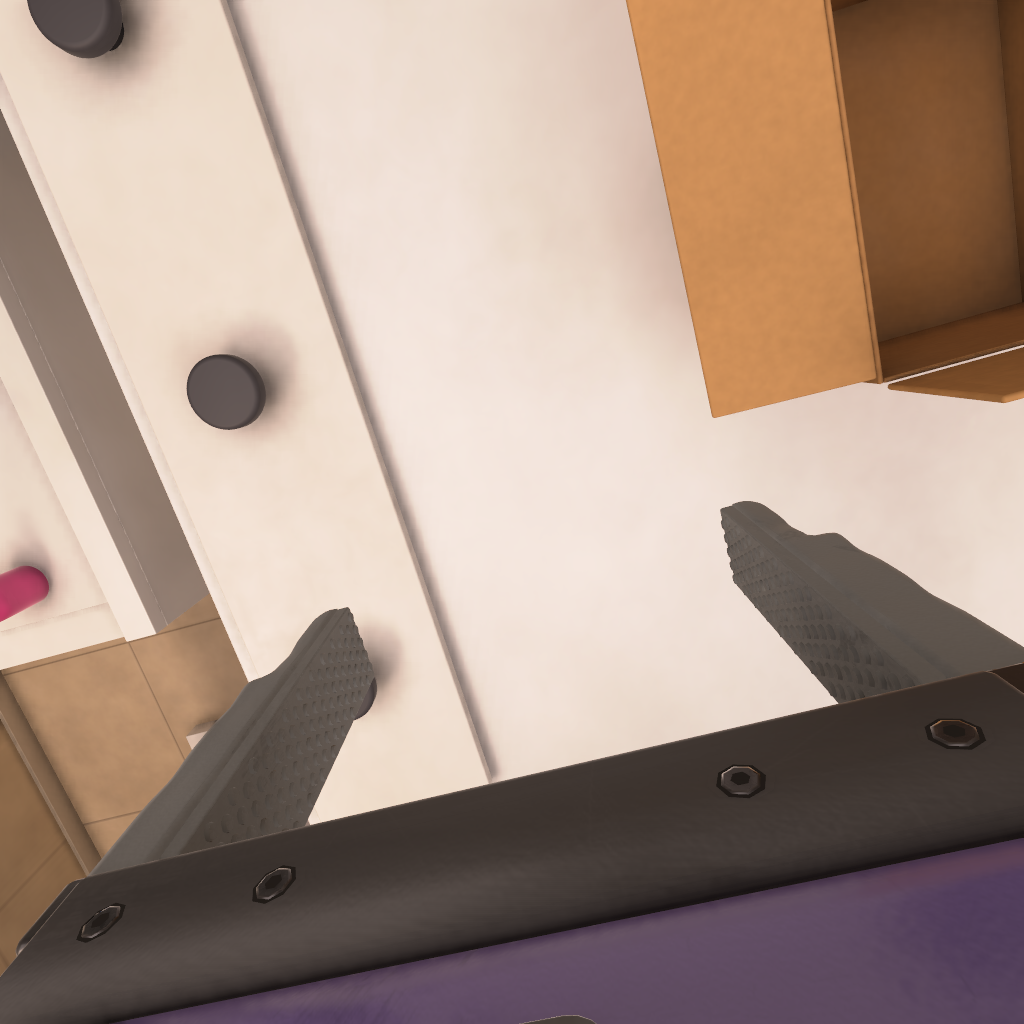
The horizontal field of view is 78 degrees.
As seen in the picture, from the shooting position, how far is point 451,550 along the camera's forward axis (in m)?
0.51

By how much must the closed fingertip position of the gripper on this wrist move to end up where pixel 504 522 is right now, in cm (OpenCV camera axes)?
(-1.4, -1.6, 31.9)

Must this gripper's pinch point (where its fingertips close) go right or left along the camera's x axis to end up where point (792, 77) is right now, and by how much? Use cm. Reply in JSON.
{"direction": "right", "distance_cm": 11.3}

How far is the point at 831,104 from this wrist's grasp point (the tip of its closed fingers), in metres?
0.26

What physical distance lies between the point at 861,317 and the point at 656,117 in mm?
132

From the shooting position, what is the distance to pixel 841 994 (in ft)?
0.14

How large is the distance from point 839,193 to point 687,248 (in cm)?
6.8

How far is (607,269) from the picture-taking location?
45.2 centimetres

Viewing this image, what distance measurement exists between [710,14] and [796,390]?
0.17m

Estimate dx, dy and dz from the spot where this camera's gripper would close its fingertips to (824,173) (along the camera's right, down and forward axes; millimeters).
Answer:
(131, -175, 95)

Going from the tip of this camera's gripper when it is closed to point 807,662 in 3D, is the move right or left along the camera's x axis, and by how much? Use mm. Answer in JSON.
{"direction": "right", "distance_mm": 55}

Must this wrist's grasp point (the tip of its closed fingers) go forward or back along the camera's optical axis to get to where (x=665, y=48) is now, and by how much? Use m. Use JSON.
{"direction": "forward", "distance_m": 0.093}

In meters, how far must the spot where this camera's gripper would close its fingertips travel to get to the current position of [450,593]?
0.34

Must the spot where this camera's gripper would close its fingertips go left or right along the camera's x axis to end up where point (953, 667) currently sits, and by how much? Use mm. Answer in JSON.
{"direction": "right", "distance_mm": 52}

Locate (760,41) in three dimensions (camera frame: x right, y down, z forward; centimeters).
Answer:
(10.7, -20.3, 26.9)

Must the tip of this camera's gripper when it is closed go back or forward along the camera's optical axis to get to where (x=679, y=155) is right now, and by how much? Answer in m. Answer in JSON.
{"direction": "forward", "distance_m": 0.104}

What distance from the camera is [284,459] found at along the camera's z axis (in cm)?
48.0

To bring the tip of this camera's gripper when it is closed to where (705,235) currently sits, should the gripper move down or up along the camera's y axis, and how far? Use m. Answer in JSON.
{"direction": "up", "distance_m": 0.155}

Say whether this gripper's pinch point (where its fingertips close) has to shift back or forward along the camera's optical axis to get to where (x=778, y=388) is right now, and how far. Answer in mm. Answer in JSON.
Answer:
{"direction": "forward", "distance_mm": 125}

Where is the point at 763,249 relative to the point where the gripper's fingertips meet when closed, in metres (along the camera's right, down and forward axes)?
(0.109, -0.147, 0.108)
